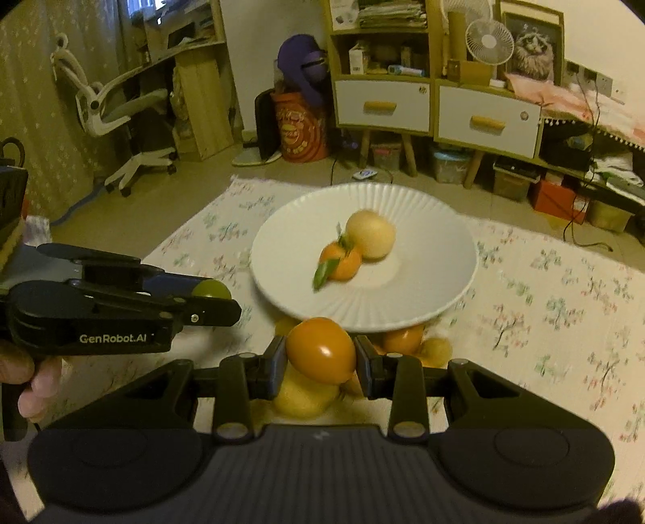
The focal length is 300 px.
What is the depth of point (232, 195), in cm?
45.9
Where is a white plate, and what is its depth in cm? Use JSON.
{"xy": [428, 270], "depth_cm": 26.8}
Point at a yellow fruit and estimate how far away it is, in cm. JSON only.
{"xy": [368, 230], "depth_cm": 27.9}
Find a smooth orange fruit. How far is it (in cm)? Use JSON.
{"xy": [321, 350], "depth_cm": 13.0}
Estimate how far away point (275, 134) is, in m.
1.348
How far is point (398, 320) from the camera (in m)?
0.206
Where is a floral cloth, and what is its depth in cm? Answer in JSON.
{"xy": [552, 315], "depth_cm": 22.4}
